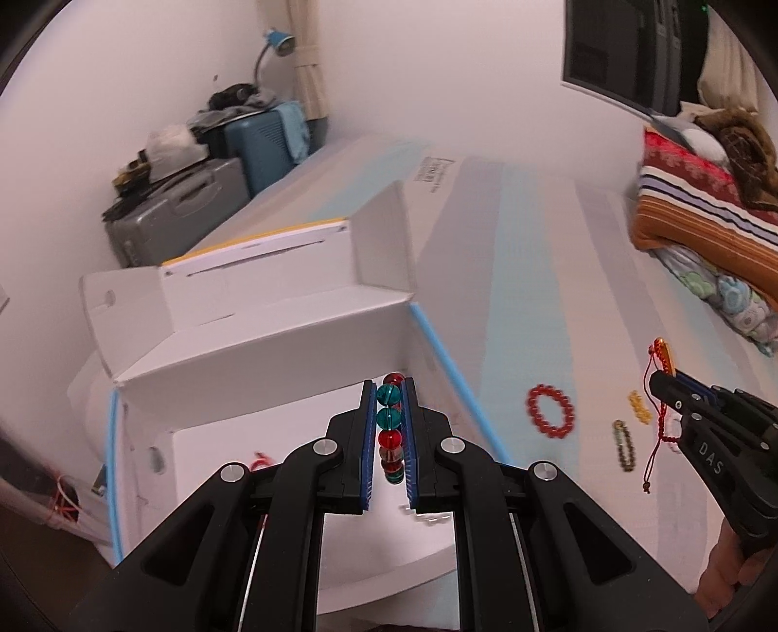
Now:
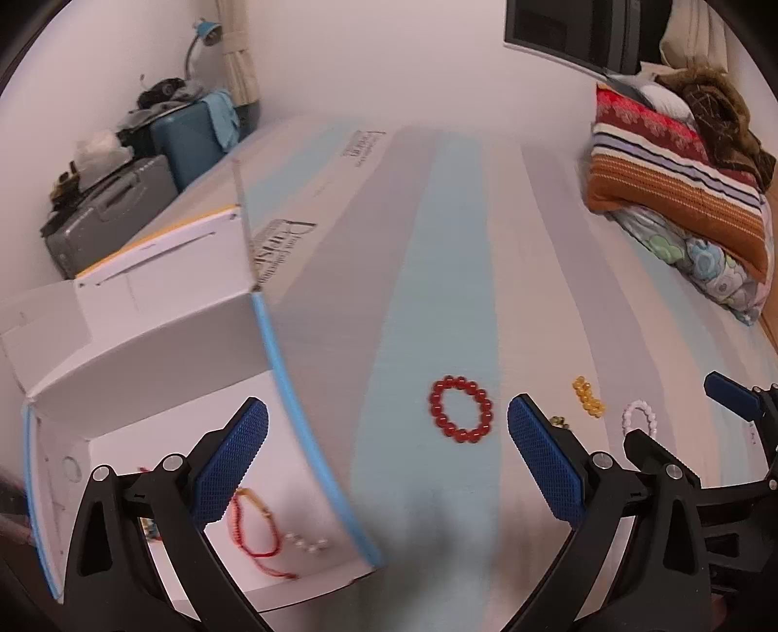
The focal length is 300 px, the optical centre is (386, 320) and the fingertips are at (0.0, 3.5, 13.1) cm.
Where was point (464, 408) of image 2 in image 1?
[553, 410]
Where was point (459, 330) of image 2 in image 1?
[544, 348]
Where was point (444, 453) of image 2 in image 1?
[540, 446]
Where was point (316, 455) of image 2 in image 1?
[495, 435]
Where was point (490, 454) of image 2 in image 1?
[573, 448]
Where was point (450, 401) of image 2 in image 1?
[542, 405]
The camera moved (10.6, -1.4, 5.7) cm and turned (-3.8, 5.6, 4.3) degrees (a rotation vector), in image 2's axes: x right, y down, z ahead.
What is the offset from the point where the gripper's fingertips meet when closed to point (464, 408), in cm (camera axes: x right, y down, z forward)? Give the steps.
Match in image 1: (553, 410)
Lens distortion: too large to triangulate
Estimated depth ~ 30.0 cm
Right of the camera ~ 8.3 cm
Down from the camera ~ 9.3 cm
Offset = (right, down, depth) - fingertips = (8.3, 9.3, 30.0) - (0.0, 3.5, 13.1) = (8.3, 5.8, 16.9) cm
Would closing now pinch that exact spot? no
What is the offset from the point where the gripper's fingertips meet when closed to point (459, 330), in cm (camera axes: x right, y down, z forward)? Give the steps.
Match in image 1: (544, 348)
Lens distortion: too large to triangulate
Estimated depth ~ 37.4 cm
Right of the camera ~ 9.4 cm
Down from the camera ~ 1.3 cm
Offset = (right, down, depth) - fingertips = (9.4, 1.3, 37.4) - (0.0, 3.5, 13.1) = (9.4, -2.2, 24.3) cm
Would closing now pinch that exact spot? no
